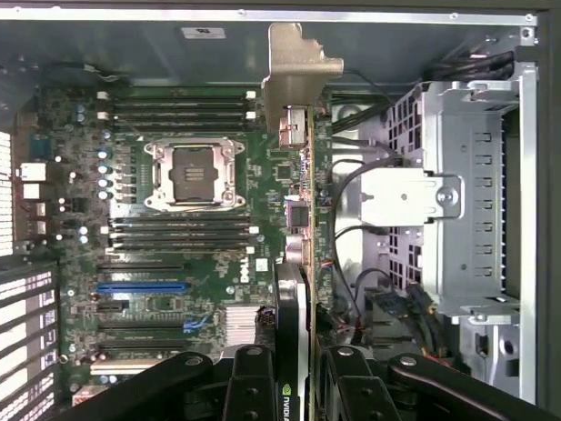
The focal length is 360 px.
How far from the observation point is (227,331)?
1.212 feet

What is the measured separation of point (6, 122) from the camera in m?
0.323

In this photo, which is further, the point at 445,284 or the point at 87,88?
the point at 87,88

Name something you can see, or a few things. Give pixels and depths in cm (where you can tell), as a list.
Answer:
- silver end bracket [291,66]: 12.4 cm
- metal drive cage [469,176]: 30.2 cm
- green board [306,204]
- motherboard [196,267]: 37.1 cm

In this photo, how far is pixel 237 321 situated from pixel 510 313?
0.795 feet

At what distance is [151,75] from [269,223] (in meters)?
0.188

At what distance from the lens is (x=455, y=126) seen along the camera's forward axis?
0.986 feet

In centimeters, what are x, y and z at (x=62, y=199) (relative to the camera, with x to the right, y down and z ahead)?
(-21.8, -1.1, 35.3)

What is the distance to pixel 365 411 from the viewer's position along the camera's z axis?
7.4 cm

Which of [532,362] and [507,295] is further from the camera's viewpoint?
[507,295]

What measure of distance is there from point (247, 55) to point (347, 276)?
0.794 feet

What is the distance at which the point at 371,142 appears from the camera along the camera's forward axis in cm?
39.2

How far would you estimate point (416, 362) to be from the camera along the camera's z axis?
9.9cm

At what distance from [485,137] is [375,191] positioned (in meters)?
0.105

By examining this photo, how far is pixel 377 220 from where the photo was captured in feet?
0.976

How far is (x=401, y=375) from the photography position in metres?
0.095

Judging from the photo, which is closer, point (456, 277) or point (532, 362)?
point (532, 362)

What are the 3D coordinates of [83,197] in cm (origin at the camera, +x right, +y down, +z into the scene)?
(-20.4, -1.3, 36.7)
